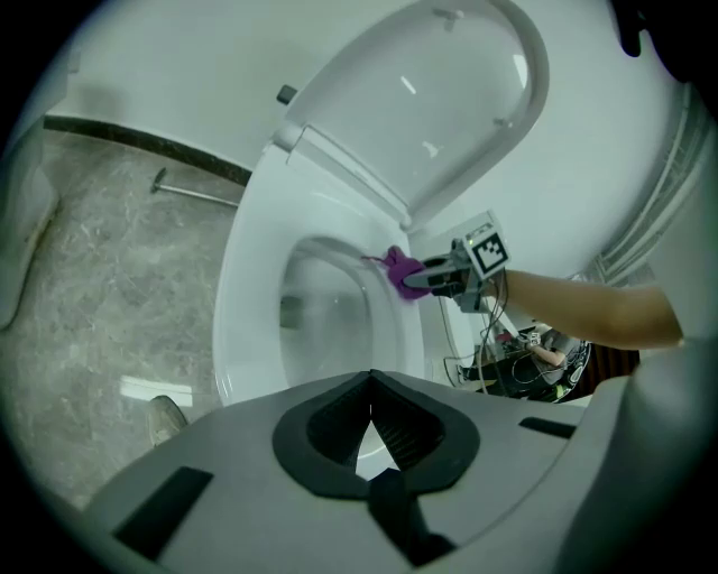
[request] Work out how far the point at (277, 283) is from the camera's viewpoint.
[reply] 17.9 cm
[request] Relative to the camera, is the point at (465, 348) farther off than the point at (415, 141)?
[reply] yep
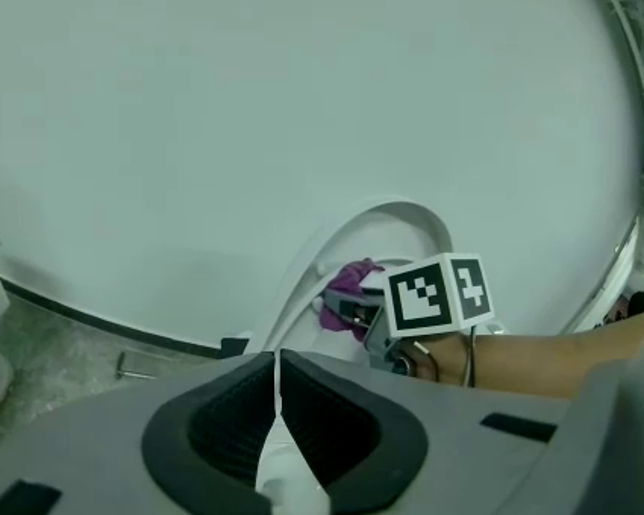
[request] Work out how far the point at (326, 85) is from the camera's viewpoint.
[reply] 50.3 cm
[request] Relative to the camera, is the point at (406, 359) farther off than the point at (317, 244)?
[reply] nope
